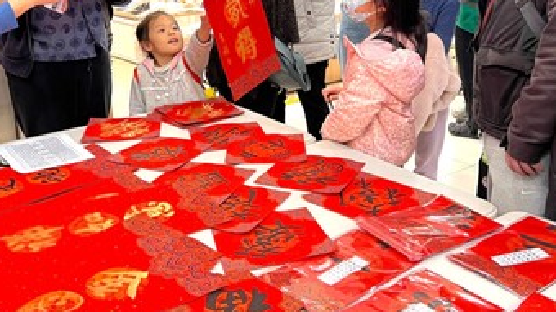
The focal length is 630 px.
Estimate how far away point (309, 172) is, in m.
1.650
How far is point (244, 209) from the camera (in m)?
1.474
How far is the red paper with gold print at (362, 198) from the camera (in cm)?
150.9
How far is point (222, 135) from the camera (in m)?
1.979
